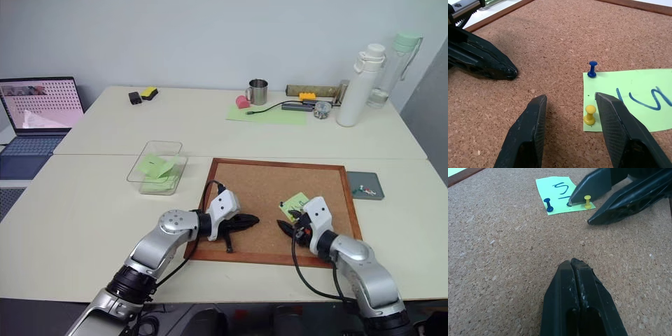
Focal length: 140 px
Ranking the blue pushpin at (591, 68) and point (647, 117) by depth, the farther comes out as the blue pushpin at (591, 68).
Between the yellow pushpin at (590, 114) and point (660, 12), the nearer to the camera turns out to be the yellow pushpin at (590, 114).
Between the yellow pushpin at (590, 114) and the blue pushpin at (591, 68), the distance is 43 mm.
The camera is separated from point (498, 99) by 120 mm.
Between point (532, 107) and point (647, 18), the one that lies farther from the camera is point (647, 18).
Measured from the camera, point (613, 49) is 141 mm away.
The image puts point (583, 92) at a depth of 114 mm.
